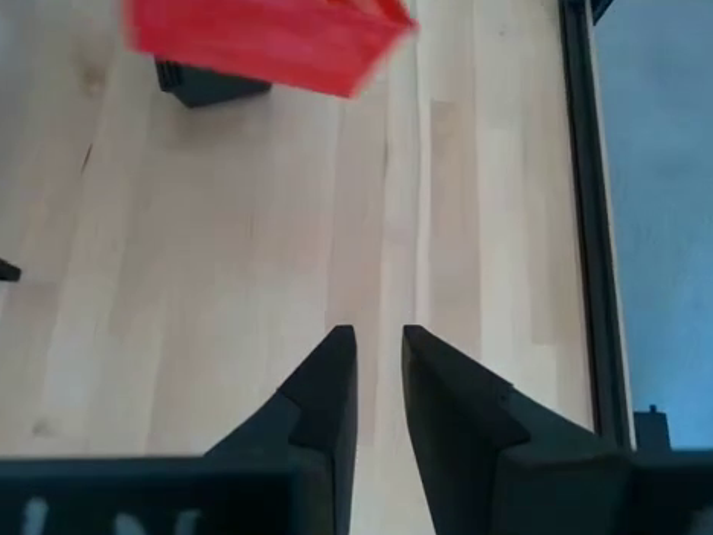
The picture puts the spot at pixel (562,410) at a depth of 44 cm.
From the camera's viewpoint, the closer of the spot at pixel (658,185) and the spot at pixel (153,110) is the spot at pixel (153,110).
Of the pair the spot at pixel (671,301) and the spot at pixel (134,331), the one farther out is the spot at pixel (671,301).
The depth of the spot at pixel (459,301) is 46 cm.
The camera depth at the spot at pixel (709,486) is 4 cm.
